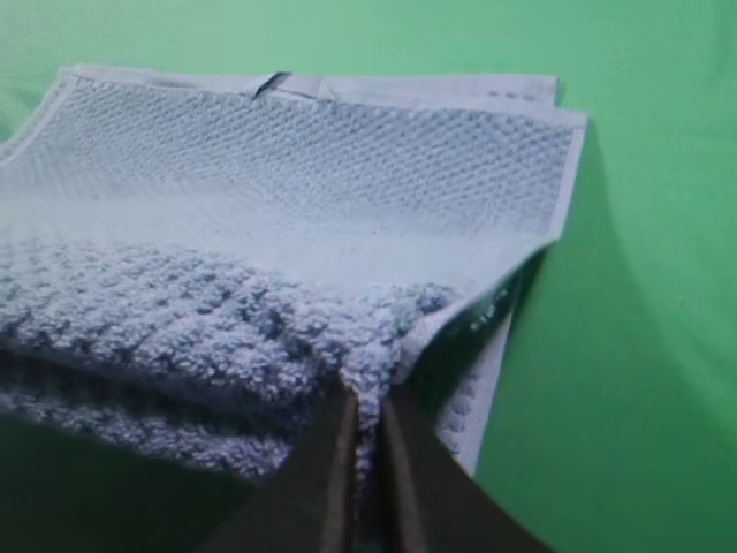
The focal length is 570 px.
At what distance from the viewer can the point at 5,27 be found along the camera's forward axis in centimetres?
50.7

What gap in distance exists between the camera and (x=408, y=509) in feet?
0.243

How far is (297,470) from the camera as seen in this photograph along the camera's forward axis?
0.083 m

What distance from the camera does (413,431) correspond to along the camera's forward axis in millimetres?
95

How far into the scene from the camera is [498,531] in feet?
0.226

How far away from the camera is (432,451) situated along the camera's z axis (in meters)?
0.089

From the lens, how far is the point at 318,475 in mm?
81

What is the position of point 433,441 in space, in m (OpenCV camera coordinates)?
(0.011, 0.029, 0.092)

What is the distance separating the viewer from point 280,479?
0.266 feet
